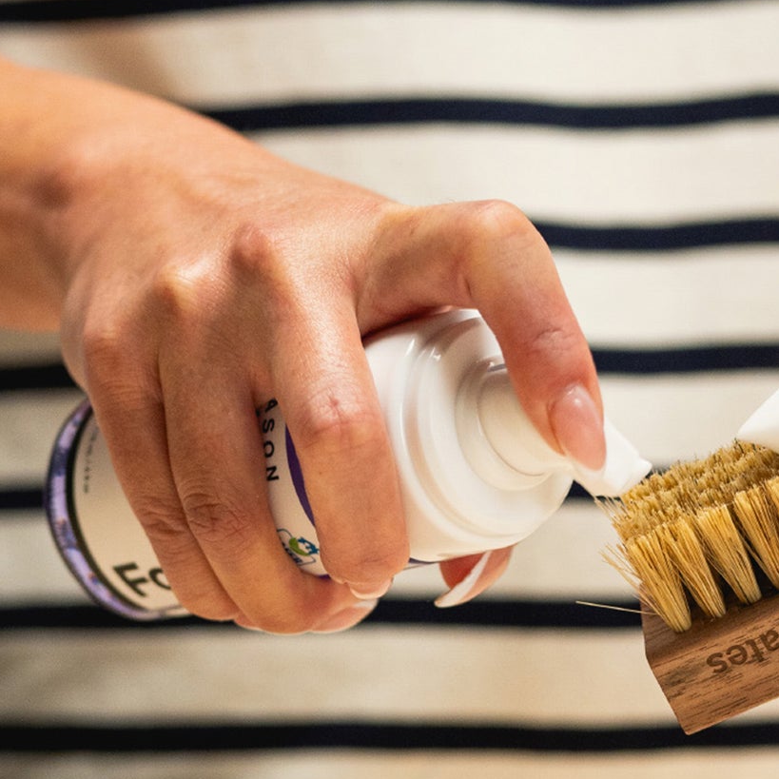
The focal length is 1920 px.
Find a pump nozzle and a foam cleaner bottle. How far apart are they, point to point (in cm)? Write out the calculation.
Pump nozzle: pixel (541, 455), depth ≈ 39.0 cm
Foam cleaner bottle: pixel (428, 443), depth ≈ 38.1 cm
Difference in the image plane ≈ 2.2 cm
Depth difference = 39.0 - 38.1 = 0.9 cm
Distance = sqrt(difference in the image plane^2 + depth difference^2) = sqrt(2.2^2 + 0.9^2) = 2.4 cm
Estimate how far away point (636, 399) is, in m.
0.56
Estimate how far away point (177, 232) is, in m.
0.40
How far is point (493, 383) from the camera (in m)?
0.39
